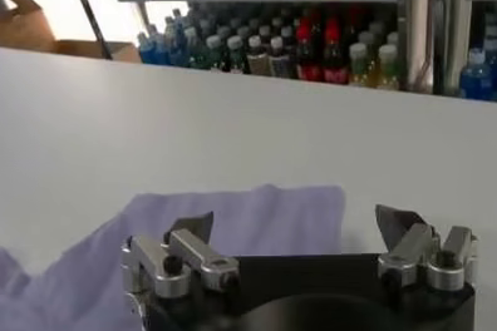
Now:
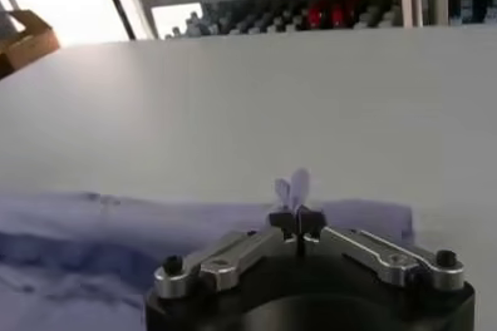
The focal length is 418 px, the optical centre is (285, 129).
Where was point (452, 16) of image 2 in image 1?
[473, 49]
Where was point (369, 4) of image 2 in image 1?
[372, 20]
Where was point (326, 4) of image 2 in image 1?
[321, 17]
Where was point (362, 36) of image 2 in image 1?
[322, 98]
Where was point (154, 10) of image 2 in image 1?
[146, 0]
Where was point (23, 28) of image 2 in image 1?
[14, 6]
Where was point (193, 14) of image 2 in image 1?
[176, 12]
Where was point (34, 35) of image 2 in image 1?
[22, 15]
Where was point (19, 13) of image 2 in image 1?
out of view
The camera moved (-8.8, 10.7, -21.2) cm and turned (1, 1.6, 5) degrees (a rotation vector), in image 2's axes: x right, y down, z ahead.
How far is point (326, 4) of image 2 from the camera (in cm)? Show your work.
Same point in image 1: (321, 17)
Lens distortion: small
Without the rotation = (321, 17) rotated by (-1, -1.6, -5) degrees = (300, 23)
Disparity in x = 300 - 326 = -26 px
Pixels from centre = 300 - 285 = 15 px
Depth = (focal length * move right - pixels from centre * move ahead) / disparity = (418 * (-8.8) - 15 * (-21.2)) / (-26) = (-3678.4 - (-318)) / (-26) = -3360.4 / (-26) = 129.2 cm
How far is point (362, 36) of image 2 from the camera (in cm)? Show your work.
Same point in image 1: (322, 98)
Lens distortion: small
Without the rotation = (322, 98) rotated by (-1, -1.6, -5) degrees = (308, 103)
Disparity in y = 103 - 36 = 67 px
Pixels from centre = 103 - 129 = -26 px
Depth = (focal length * move down - pixels from centre * move ahead) / disparity = (418 * 10.7 - (-26) * (-21.2)) / 67 = (4472.6 - 551.2) / 67 = 3921.4 / 67 = 58.5 cm
